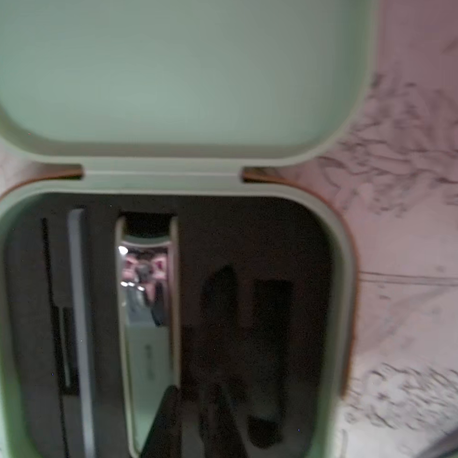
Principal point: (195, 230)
Please report the offset of the clipper from the fingertips as a signed x, y, z triple in cm along the camera axes x right, y down, z forward.
-1.4, -1.8, 0.1
Estimate the file's position minus the fingertip point, component-wise along the camera axes x right, y down, z forward, in cm.
-3.4, -1.8, 0.2
